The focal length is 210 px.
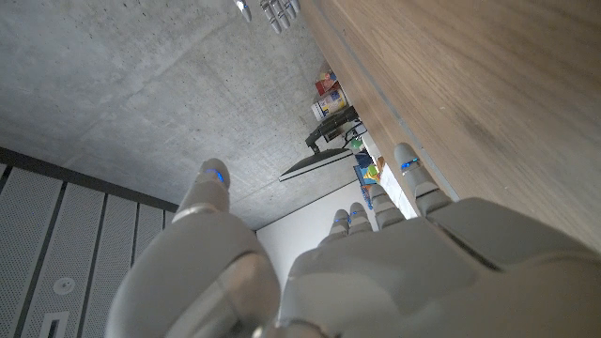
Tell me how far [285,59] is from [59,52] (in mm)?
887

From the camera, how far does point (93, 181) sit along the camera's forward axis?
49.10 inches

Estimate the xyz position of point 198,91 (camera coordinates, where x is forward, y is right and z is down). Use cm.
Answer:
(105.6, -52.2, -41.0)

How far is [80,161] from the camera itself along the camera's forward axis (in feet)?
3.762

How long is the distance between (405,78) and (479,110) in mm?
111

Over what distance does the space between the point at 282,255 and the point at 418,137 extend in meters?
2.212

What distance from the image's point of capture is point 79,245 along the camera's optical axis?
3.527 ft

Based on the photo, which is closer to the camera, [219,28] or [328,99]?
[219,28]

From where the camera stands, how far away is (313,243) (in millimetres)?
2201

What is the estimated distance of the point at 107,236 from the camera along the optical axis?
3.952 feet

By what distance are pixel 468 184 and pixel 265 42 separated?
1.030 metres

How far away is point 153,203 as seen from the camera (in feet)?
5.148

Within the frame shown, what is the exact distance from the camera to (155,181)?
1.447 metres

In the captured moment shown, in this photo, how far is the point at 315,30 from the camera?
766mm

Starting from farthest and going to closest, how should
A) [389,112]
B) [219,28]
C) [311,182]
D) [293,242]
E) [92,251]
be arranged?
[293,242], [311,182], [92,251], [219,28], [389,112]

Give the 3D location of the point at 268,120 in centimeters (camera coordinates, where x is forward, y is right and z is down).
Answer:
(133.4, -21.4, -34.7)

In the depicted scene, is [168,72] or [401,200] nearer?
[401,200]

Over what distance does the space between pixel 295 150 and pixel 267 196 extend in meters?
0.610

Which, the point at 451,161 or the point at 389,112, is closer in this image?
the point at 451,161

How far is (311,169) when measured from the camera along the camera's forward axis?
38.50 inches

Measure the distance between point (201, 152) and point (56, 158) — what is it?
0.686 m

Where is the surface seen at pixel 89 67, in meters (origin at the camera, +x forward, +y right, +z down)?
(0.847, -0.862, -0.420)

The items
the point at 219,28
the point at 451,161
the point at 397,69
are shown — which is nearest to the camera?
the point at 451,161
